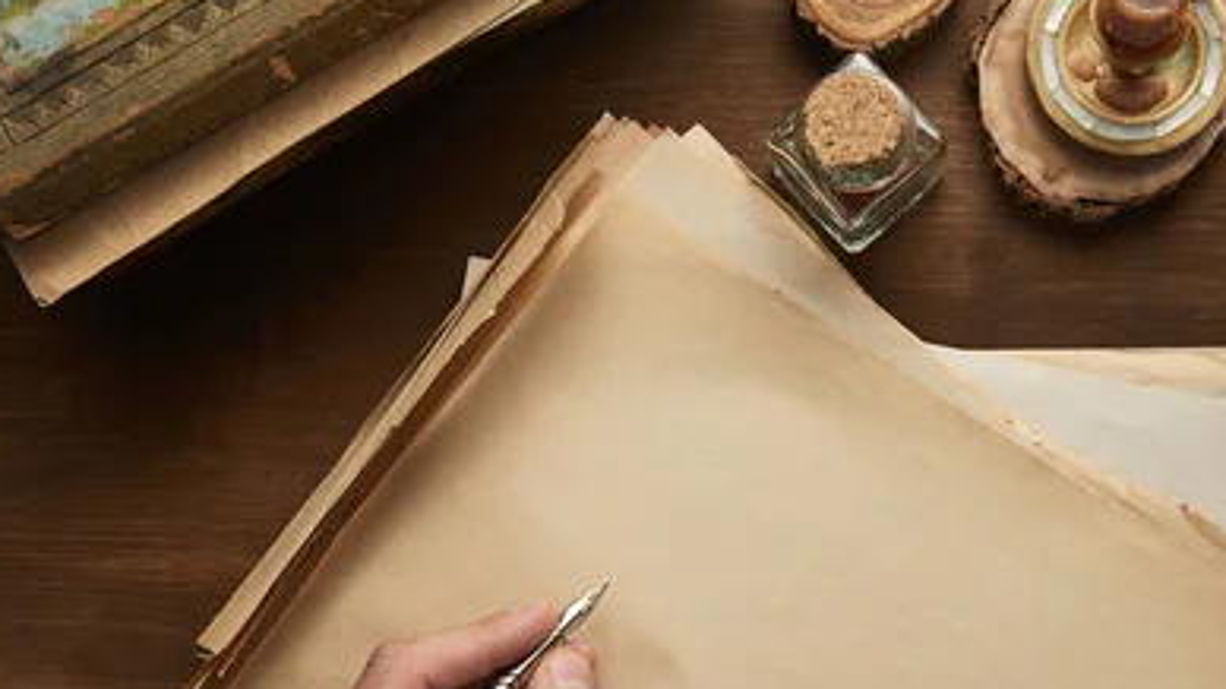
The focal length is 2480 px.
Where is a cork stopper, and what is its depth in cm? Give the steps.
Location: (854, 128)
Edge pixels: (854, 74), (854, 181)
Apparent size = 181 - 74 = 107 px
Actual size: about 3.0 cm
Distance from the camera = focal length * actual size / apparent size = 2480 * 3.0 / 107 = 69.5 cm
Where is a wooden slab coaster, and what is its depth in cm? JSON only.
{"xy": [1044, 137], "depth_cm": 72.8}
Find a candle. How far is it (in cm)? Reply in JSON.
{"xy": [1142, 14], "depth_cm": 69.1}
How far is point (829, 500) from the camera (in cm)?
71.7
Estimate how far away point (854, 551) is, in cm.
71.7
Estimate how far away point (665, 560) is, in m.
0.714
